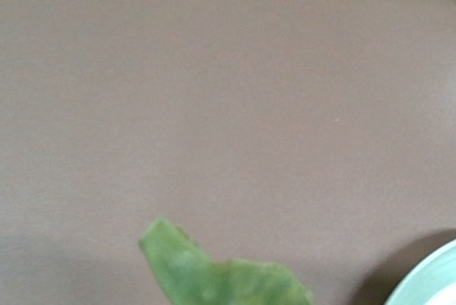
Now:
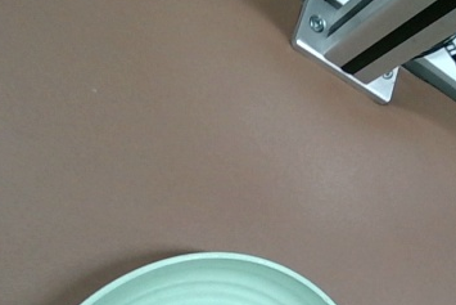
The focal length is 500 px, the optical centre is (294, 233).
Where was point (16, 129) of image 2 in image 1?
[293, 171]
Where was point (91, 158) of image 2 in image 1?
[350, 177]
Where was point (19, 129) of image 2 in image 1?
[295, 170]
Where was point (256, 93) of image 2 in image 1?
out of view
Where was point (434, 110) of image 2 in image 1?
out of view
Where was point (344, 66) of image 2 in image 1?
out of view
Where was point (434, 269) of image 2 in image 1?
out of view
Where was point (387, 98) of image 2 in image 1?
out of view
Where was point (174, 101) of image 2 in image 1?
[397, 106]
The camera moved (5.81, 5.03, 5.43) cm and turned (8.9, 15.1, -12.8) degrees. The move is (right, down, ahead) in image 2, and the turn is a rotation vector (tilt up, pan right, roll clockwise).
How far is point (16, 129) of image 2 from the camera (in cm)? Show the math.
Same point in image 1: (293, 171)
Lens distortion: small
Corrected for the turn = (293, 171) rotated by (-8.9, -15.1, 12.8) degrees = (165, 234)
Shift in x = 165 - 16 = 149 px
Pixels from centre = 165 - 294 = -129 px
Depth = (focal length * move right - pixels from centre * move ahead) / shift = (500 * 5.81 - (-129) * 5.43) / 149 = (2905 - (-700.47)) / 149 = 3605.47 / 149 = 24.2 cm
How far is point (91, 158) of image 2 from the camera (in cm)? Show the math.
Same point in image 1: (350, 177)
Lens distortion: small
Corrected for the turn = (350, 177) rotated by (-8.9, -15.1, 12.8) degrees = (221, 254)
Shift in x = 221 - 91 = 130 px
Pixels from centre = 221 - 294 = -73 px
Depth = (focal length * move right - pixels from centre * move ahead) / shift = (500 * 5.81 - (-73) * 5.43) / 130 = (2905 - (-396.39)) / 130 = 3301.39 / 130 = 25.4 cm
